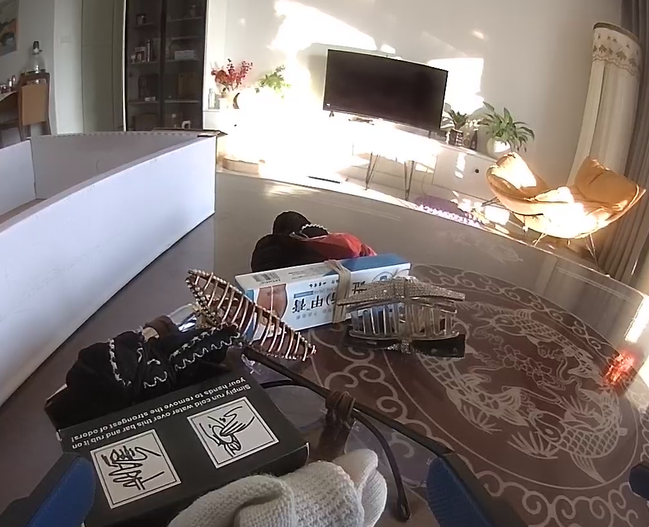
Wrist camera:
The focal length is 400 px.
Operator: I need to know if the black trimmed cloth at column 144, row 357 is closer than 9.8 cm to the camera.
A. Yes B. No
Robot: B
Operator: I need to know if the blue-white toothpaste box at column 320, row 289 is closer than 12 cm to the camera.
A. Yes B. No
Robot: B
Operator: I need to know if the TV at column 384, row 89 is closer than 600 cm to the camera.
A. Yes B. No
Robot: A
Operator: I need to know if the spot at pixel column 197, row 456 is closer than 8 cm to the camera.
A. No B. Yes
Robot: A
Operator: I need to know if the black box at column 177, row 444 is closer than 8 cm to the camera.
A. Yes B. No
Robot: B
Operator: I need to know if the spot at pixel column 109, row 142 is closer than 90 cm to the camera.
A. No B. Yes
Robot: B
